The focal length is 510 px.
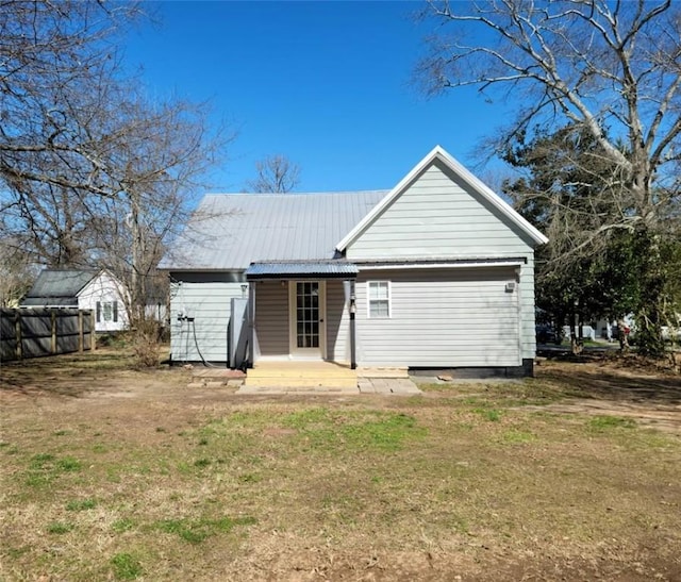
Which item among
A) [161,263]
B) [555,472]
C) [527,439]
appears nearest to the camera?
[555,472]

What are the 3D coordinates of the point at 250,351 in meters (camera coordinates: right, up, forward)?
(-2.36, -1.60, 13.48)

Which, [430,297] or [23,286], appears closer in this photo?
[430,297]

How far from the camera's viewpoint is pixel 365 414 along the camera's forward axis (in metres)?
8.65

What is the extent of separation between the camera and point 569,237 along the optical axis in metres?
18.3

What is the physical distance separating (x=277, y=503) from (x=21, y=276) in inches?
1687

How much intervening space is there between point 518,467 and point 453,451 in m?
0.89

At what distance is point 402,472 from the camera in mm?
5531

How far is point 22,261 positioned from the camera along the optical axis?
14445 millimetres

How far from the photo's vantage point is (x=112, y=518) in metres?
4.25

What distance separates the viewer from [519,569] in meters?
3.49

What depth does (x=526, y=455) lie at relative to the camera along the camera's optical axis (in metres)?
6.20

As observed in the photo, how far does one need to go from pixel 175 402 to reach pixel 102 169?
474 centimetres

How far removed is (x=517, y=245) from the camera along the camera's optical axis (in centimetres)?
1320

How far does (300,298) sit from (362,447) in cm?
778

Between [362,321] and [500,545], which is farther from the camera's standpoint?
[362,321]

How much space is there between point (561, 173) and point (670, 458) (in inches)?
730

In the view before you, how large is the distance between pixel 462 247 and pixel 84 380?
1008cm

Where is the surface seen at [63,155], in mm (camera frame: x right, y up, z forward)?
(-5491, 2677, 10156)

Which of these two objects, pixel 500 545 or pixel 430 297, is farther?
pixel 430 297

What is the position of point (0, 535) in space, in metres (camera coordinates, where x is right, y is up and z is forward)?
(-2.61, -1.88, 3.93)

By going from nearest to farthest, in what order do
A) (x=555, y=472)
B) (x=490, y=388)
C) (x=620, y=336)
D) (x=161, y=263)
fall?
(x=555, y=472) → (x=490, y=388) → (x=161, y=263) → (x=620, y=336)

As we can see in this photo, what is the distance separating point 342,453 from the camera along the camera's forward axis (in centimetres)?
628
